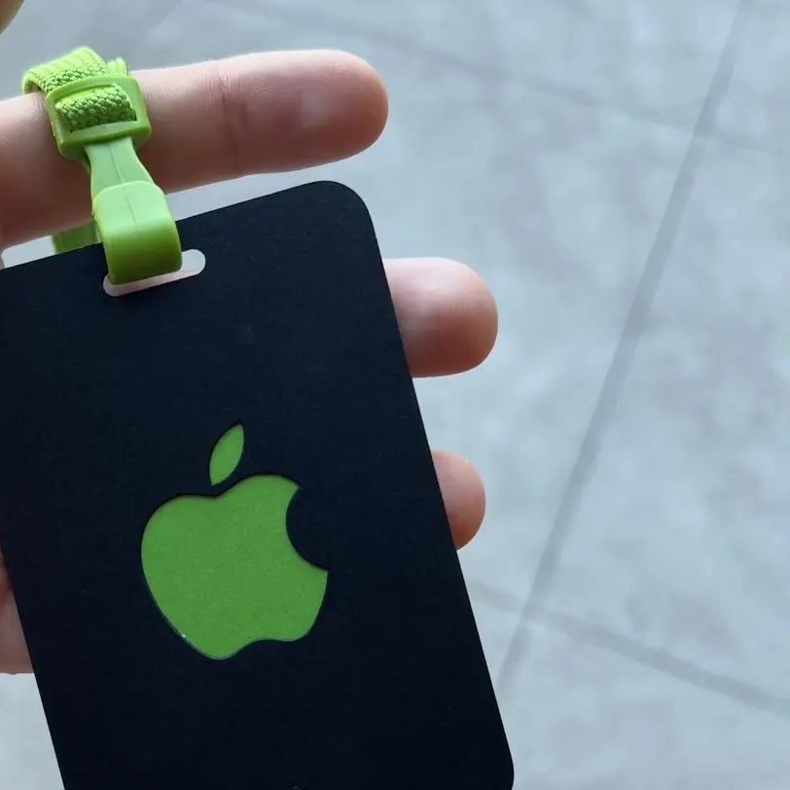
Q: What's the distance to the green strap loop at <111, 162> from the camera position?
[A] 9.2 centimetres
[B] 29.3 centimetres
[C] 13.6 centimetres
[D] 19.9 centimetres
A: B
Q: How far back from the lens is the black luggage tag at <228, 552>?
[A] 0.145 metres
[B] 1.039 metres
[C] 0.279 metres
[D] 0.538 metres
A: C
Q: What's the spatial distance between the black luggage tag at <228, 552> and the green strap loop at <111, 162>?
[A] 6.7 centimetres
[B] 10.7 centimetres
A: A
